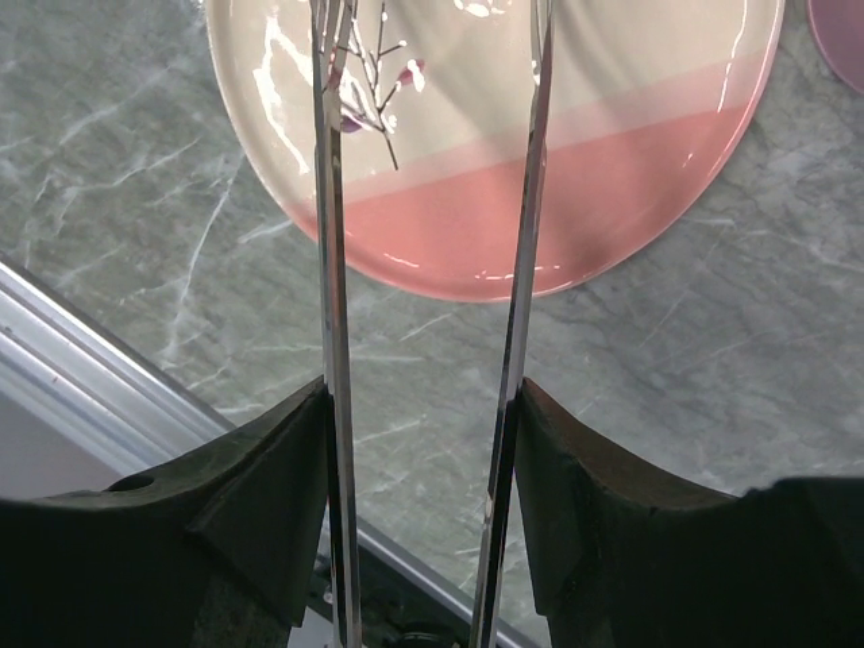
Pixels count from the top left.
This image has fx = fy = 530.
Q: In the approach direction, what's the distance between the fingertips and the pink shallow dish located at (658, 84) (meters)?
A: About 0.112m.
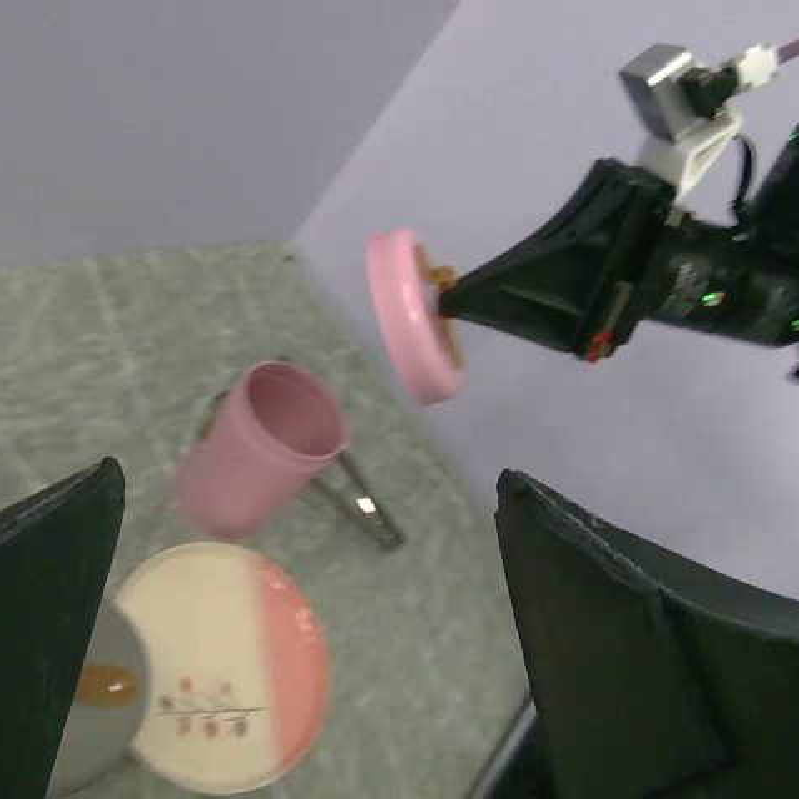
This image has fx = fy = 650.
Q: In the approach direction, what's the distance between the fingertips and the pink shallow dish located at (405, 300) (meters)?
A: About 0.175m.
